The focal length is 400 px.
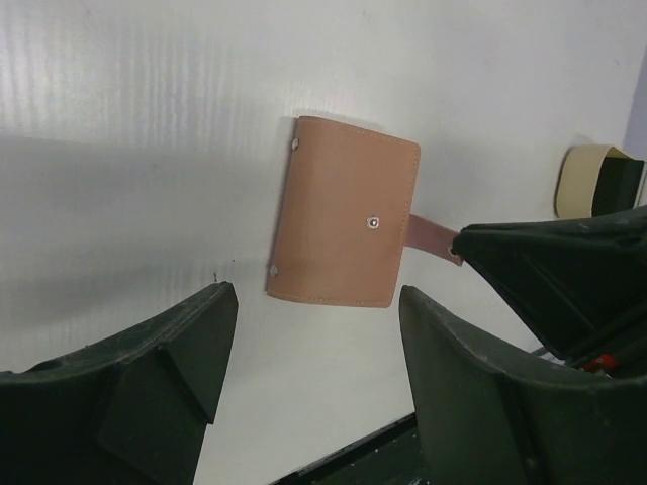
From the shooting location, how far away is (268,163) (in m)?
0.219

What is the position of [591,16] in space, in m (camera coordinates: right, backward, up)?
(0.322, -0.458, 0.275)

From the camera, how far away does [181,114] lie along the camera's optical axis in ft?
0.604

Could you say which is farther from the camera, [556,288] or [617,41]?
[617,41]

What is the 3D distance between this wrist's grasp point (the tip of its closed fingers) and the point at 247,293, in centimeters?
8.9

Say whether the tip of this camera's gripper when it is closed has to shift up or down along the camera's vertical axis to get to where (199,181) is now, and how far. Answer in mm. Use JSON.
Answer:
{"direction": "up", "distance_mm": 49}

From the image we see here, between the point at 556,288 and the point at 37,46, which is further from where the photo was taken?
the point at 556,288

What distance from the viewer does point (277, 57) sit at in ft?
0.687

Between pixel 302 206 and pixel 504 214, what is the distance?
0.928 feet

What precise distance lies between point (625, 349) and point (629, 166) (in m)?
0.477

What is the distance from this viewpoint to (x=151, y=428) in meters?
0.081

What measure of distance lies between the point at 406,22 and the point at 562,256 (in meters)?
0.185

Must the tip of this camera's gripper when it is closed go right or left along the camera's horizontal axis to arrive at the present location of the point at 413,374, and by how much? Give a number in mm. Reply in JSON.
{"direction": "right", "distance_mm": 32}

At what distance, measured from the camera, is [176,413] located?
9.5 cm

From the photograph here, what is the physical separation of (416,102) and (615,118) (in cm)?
49.5

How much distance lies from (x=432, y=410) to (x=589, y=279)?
132 mm

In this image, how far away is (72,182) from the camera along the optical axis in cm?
16.2

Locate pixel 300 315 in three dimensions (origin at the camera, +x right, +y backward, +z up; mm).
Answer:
(-14, -259, -44)

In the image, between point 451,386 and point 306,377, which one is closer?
point 451,386

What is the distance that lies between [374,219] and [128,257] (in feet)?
0.454

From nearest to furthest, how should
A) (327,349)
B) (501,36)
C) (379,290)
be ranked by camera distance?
(379,290)
(327,349)
(501,36)

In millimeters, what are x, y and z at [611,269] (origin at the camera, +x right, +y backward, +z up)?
(131, -174, -9)

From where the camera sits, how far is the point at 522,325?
520 mm

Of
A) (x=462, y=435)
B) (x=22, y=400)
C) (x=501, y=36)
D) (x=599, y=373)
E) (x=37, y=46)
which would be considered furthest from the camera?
(x=501, y=36)

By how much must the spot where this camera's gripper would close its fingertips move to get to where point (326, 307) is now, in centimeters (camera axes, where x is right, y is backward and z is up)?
(0.7, -12.4, -2.5)

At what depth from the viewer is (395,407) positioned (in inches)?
14.15

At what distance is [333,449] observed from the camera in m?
0.312
